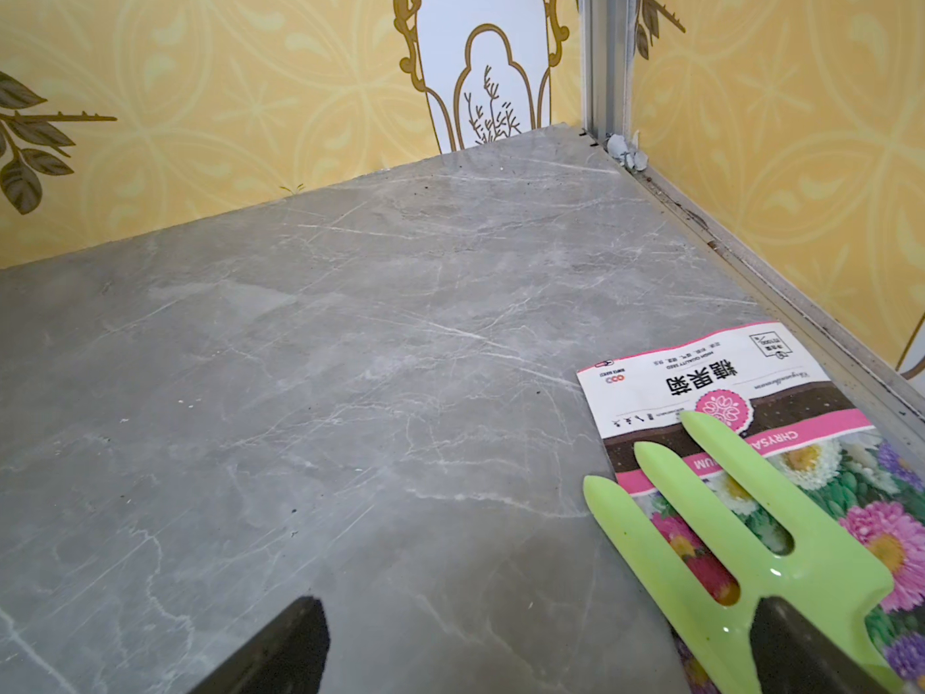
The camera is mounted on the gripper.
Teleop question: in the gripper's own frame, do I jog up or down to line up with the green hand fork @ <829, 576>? down
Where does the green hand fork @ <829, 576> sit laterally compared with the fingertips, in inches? 4.0 in right
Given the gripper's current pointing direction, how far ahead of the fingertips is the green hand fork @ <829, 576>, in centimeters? about 4.5 cm
